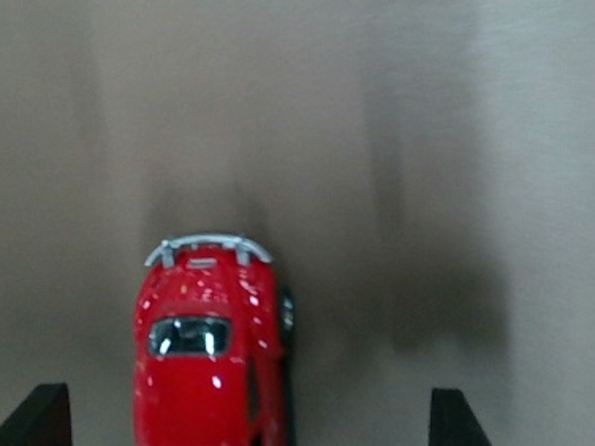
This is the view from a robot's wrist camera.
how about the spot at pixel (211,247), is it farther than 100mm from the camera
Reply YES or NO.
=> YES.
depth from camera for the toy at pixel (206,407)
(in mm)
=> 159
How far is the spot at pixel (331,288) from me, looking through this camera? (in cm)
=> 19.6
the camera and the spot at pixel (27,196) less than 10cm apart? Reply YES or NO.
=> NO.
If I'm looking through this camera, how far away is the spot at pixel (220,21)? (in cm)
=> 18.6
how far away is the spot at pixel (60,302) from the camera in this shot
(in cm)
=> 21.1
